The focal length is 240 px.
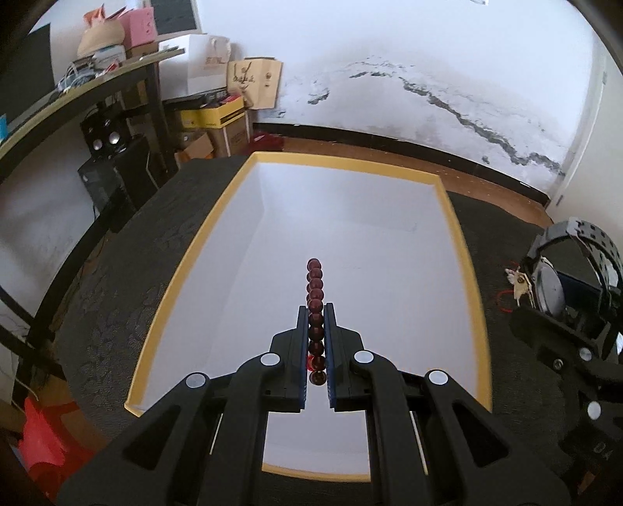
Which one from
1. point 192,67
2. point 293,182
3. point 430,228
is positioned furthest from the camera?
point 192,67

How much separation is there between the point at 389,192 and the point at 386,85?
130.1cm

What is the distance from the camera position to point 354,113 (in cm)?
133.3

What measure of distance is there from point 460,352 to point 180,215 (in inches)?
16.96

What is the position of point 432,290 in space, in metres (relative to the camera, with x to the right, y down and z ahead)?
(0.139, 0.045, 0.249)

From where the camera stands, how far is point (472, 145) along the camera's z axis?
123.2 centimetres

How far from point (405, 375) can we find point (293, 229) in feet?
0.94

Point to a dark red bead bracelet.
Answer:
(314, 280)

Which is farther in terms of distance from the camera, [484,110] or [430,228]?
[484,110]

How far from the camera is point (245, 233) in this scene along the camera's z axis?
0.30m

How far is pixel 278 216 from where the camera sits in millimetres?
355

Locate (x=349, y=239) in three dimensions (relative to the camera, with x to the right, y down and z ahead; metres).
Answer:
(0.052, -0.018, 0.331)

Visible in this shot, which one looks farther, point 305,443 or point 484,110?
point 484,110

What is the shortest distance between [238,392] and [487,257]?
1.352 ft

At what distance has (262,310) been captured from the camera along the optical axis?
0.26 metres

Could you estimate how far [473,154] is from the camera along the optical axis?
127.5 centimetres

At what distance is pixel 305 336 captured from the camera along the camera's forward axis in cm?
9.6

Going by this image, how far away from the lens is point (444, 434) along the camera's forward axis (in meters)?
0.04

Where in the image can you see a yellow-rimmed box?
(463, 241)
